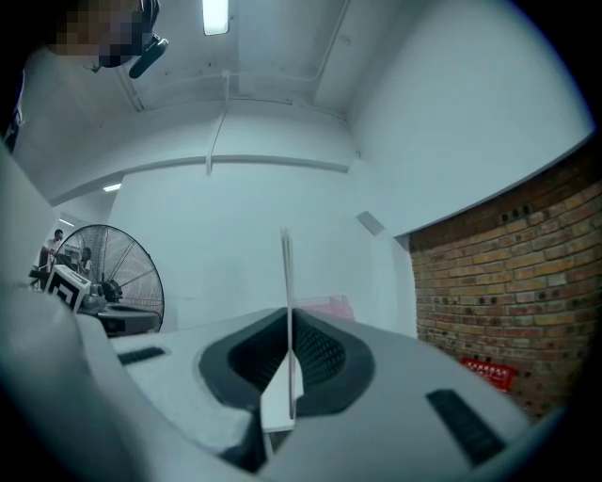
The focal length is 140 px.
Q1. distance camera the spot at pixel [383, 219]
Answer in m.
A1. Roughly 0.974 meters.

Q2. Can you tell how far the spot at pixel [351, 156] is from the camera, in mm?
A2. Roughly 1202 millimeters.

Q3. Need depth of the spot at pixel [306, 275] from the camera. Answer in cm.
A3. Roughly 91.5 centimeters.

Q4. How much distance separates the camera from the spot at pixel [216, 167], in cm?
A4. Roughly 98.5 centimeters.

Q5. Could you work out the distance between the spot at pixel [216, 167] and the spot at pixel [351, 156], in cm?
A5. Roughly 120.7 centimeters.

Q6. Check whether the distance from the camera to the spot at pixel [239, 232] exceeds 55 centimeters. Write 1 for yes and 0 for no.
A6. 1

